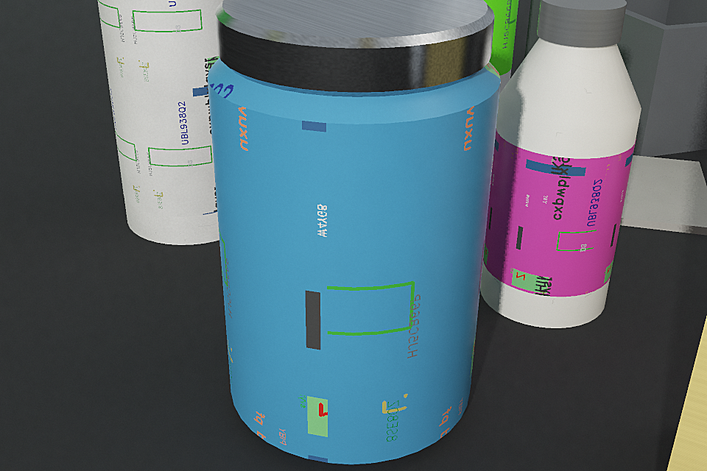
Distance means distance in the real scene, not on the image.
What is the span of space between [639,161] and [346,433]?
0.29 meters

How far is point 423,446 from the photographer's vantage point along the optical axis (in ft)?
0.87

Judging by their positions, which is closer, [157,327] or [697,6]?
[157,327]

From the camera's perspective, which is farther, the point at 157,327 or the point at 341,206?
the point at 157,327

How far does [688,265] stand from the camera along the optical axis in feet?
1.25

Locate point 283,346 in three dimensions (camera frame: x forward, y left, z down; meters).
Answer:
(0.244, 0.021, 0.032)

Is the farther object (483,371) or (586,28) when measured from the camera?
(483,371)

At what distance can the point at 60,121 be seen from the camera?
531 mm

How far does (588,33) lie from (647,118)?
8.13 inches

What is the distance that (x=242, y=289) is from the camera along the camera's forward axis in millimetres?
246

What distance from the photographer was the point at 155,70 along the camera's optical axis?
0.35 metres

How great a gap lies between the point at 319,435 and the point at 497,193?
0.12 meters

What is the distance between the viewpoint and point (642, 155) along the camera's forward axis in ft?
1.60

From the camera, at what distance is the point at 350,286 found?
0.749 feet

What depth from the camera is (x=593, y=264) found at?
1.066 feet

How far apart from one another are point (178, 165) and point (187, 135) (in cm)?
1.5

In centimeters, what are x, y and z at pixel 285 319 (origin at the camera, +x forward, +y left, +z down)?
(23.9, 1.9, 2.4)
